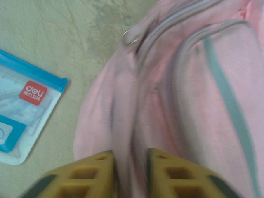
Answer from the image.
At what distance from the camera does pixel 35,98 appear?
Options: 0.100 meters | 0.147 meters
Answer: 0.147 meters
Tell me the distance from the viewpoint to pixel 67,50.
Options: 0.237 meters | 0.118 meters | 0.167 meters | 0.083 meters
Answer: 0.167 meters
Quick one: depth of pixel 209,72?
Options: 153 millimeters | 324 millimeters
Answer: 153 millimeters
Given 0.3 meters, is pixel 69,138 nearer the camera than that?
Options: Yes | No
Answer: Yes
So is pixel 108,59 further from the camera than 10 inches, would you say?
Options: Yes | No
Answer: No
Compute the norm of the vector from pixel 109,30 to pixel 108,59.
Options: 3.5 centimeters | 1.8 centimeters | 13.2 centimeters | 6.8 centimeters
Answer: 3.5 centimeters
